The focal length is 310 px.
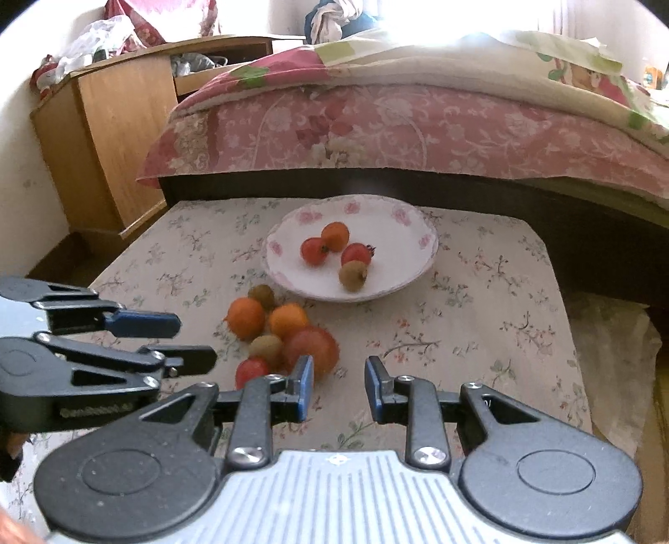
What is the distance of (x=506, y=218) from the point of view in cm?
36.7

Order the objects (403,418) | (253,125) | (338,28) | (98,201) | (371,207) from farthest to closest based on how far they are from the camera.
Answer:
(338,28) → (98,201) → (253,125) → (371,207) → (403,418)

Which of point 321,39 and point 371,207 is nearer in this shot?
point 371,207

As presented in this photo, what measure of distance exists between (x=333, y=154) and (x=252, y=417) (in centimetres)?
39.0

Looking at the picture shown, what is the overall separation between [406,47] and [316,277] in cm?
33.1

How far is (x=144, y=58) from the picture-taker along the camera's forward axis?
602 millimetres

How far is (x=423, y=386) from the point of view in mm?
92

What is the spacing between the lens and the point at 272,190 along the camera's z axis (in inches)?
18.02

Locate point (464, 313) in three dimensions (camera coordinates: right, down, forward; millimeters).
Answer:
(116, 20, 267)

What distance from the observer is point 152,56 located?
2.053 ft

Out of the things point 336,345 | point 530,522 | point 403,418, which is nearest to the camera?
point 530,522

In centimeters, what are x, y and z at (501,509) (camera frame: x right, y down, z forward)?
(2.8, 3.7, 3.8)

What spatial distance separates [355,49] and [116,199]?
759 mm

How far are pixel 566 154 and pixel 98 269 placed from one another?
126.9 centimetres

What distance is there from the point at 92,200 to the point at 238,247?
2.515 feet

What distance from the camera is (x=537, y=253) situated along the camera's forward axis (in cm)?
31.4

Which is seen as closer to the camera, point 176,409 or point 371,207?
point 176,409

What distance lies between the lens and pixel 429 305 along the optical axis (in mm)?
282

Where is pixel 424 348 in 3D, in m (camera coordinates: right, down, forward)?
(0.072, 0.047, 0.248)

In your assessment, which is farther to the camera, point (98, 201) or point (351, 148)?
point (98, 201)

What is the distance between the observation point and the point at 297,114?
1.261 feet

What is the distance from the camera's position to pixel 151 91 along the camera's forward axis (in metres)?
0.69

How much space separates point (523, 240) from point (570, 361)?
17.5 cm
